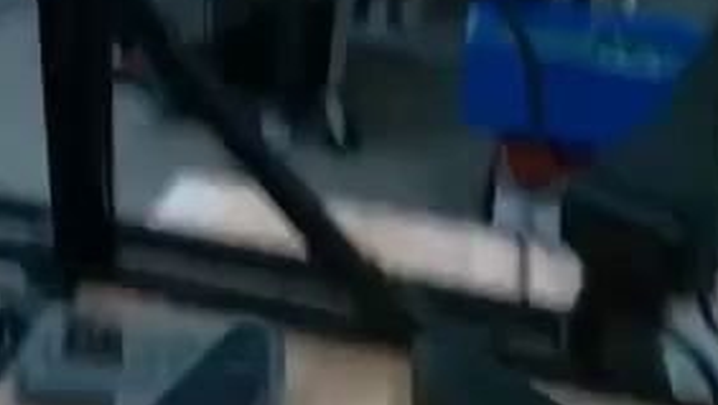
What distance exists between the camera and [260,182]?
0.509 meters

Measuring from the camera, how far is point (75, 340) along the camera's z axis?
476 millimetres

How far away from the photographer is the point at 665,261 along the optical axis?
48.7 centimetres

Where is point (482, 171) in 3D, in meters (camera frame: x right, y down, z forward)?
(0.351, -0.087, 2.458)

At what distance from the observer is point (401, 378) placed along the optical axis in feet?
1.739

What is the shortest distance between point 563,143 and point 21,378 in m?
1.644

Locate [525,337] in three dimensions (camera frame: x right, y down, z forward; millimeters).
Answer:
(108, 90, 558)

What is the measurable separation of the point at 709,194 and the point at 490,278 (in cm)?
19.8

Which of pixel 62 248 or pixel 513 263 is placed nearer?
pixel 62 248

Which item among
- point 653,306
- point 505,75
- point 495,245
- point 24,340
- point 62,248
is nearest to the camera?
point 24,340

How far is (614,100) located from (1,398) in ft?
5.358

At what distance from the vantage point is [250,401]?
80 mm

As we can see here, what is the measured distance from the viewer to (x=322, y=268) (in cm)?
58.8

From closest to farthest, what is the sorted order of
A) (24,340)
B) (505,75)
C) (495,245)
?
(24,340) → (495,245) → (505,75)

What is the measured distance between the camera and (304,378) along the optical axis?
518mm

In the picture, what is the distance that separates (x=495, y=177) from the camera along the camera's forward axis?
217.8 cm

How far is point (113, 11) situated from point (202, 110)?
0.256 ft

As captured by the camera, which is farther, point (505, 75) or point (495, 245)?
point (505, 75)

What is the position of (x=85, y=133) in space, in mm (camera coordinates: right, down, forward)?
(-175, -44, 513)

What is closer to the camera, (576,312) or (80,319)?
(80,319)

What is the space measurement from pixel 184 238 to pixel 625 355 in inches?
12.24

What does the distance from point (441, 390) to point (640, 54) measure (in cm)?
198.4

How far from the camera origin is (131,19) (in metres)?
0.475
